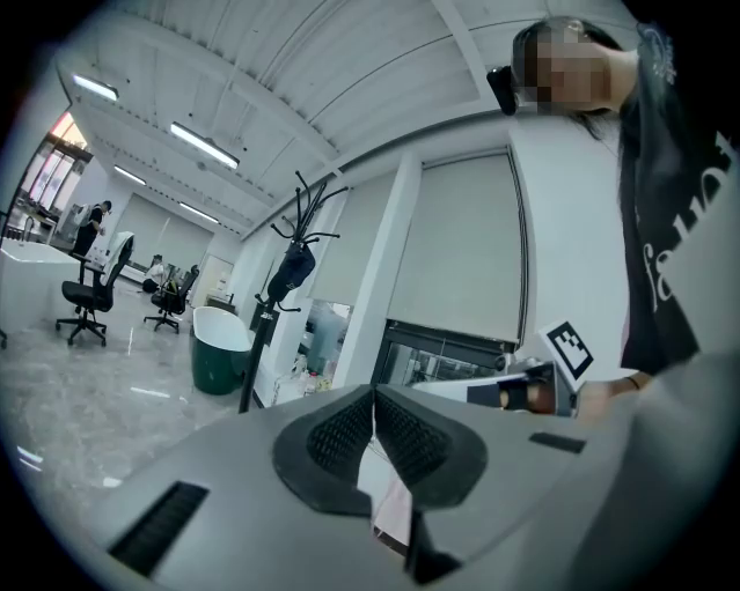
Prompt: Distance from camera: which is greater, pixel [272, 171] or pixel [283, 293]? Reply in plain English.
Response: I'd go with pixel [272, 171].

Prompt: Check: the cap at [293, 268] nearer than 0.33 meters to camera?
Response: no

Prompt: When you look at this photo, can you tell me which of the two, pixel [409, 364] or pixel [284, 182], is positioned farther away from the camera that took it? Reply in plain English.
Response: It would be pixel [284, 182].

